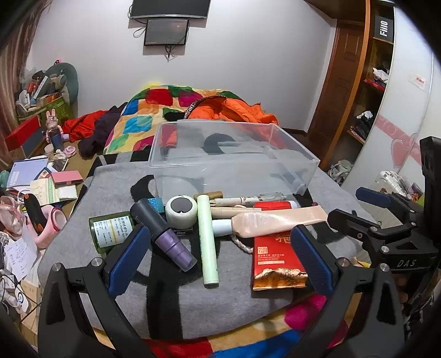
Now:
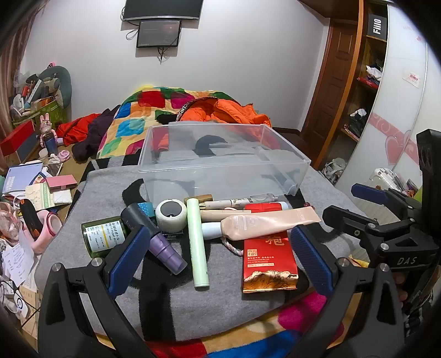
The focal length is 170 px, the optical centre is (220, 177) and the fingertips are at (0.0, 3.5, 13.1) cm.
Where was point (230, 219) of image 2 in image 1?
[241, 216]
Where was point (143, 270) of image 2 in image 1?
[152, 267]
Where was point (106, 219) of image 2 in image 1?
[115, 214]
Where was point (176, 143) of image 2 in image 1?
[184, 140]
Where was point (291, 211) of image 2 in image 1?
[300, 210]
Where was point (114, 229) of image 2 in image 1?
[123, 224]
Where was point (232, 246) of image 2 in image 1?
[242, 243]
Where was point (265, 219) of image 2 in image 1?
[276, 217]
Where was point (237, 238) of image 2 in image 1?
[248, 235]
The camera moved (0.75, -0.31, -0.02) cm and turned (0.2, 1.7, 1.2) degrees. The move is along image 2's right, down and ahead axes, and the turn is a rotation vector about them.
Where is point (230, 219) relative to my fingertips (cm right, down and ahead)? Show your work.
In image 1: (241, 216)
Lens distortion: small
Without the rotation = (241, 216) rotated by (-0.2, -1.7, -1.2) degrees = (237, 216)
Shift in x = 237 - 230 = 7 px, too small to triangulate
Depth by eye: about 19.7 cm
Right of the camera = (x - centre x) * depth / focal length = (230 - 220) * 19.7 / 170 = 1.2 cm
Down from the camera = (y - centre y) * depth / focal length = (219 - 177) * 19.7 / 170 = 4.9 cm
From the fingertips = (right, down, depth) - fingertips = (1.2, 4.9, 19.7) - (0.0, 3.5, 13.1) = (1.2, 1.4, 6.6) cm
Would closing now pinch that exact spot? no
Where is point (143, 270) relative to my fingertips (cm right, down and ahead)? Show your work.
In image 1: (152, 267)
Lens distortion: too large to triangulate
Depth by eye: about 15.0 cm
Right of the camera: about -8.3 cm
Down from the camera: about 10.1 cm
From the fingertips = (right, down, depth) - fingertips = (-8.3, 10.1, 15.0) - (0.0, 3.5, 13.1) = (-8.3, 6.6, 1.9) cm
Would closing now pinch that exact spot? no
